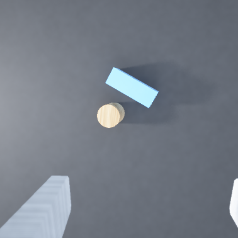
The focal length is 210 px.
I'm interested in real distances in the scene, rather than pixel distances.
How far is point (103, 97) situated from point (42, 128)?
0.426ft

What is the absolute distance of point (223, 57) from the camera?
314 millimetres

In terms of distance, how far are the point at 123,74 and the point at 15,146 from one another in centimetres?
25.9

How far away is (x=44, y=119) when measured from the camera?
0.392 meters

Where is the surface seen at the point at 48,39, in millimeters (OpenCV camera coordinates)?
(-120, -136, 366)

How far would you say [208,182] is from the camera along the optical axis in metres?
0.348

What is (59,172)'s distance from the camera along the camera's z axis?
1.323 feet

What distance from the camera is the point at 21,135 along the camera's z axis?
0.408m

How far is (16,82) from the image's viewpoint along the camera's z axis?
39.3 cm

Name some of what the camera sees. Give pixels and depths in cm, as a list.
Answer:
- block [131, 87]: 31.2 cm
- cylinder [110, 114]: 32.3 cm

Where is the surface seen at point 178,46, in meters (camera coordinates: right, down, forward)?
(0.091, -0.111, 0.324)

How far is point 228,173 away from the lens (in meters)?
0.339

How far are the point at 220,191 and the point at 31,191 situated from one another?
347mm

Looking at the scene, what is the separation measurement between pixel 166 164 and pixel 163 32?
0.212m

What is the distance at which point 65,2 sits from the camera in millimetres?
350
